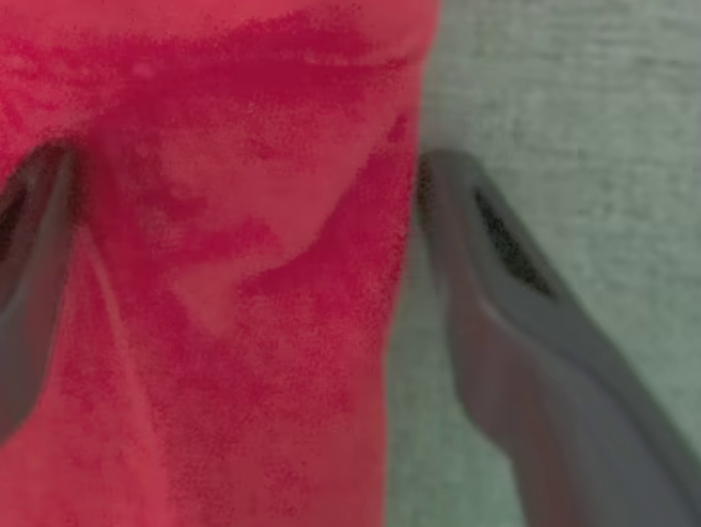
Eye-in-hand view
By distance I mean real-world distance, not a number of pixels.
Say how far point <434, 497> is from point <213, 322>. No need to be exact. Say it as you would aloud.
Four centimetres
Work out how far point <11, 125> is from the camera's viewpoint. No need to be exact. Say it as you would aloud.
Eleven centimetres
What's the 3D distance point <207, 0> to point <172, 265>? No need to be exact. Say it as you would aloud.
Three centimetres
